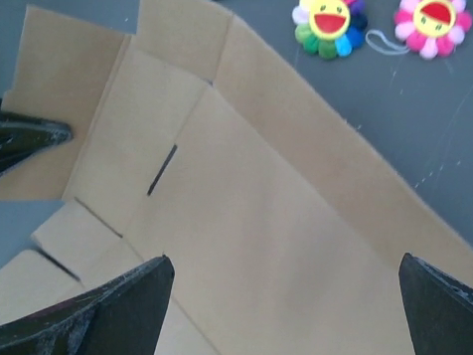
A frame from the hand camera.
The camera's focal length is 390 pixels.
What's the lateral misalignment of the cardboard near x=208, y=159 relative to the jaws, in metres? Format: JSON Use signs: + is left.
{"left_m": 0.064}
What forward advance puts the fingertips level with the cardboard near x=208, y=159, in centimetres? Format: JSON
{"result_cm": 14.7}
